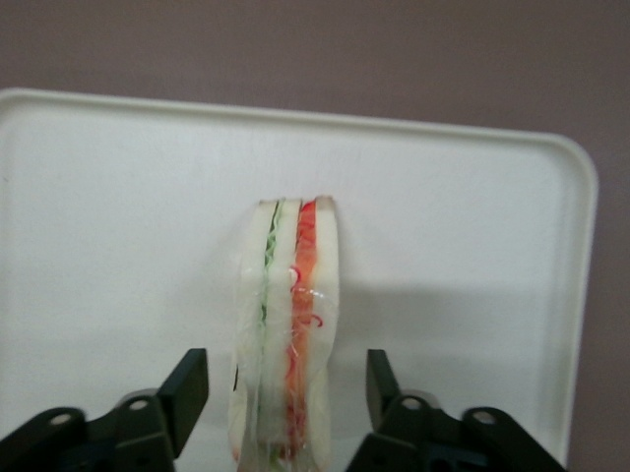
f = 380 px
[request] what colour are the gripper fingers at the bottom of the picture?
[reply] the gripper fingers are black.
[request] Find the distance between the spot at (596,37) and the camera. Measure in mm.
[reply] about 232mm
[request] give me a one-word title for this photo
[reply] sandwich
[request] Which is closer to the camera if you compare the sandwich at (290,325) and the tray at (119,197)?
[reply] the sandwich
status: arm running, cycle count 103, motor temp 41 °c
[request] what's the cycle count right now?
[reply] the cycle count is 103.
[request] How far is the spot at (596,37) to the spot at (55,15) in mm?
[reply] about 325mm
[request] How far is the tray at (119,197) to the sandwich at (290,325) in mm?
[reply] about 140mm
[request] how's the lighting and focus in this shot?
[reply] a bit dim and slightly blurry
